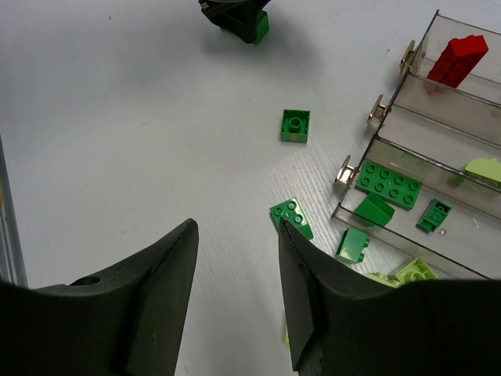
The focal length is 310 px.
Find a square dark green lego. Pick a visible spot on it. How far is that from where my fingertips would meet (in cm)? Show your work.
Where the fingertips would meet: pixel (237, 226), depth ≈ 14.9 cm
Square dark green lego: pixel (294, 121), depth ≈ 36.2 cm
Forward = object depth - fingertip depth = 36.2 - 14.9 = 21.3 cm
Right of the fingertips ≈ 5.8 cm
Down from the fingertips ≈ -10.1 cm
Total distance = sqrt(forward^2 + right^2 + down^2) = sqrt(21.3^2 + 5.8^2 + (-10.1)^2) = 24.3 cm
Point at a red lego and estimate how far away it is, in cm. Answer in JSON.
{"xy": [463, 54], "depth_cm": 30.3}
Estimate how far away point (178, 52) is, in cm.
43.2
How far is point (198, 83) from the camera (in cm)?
41.3
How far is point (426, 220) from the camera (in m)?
0.318
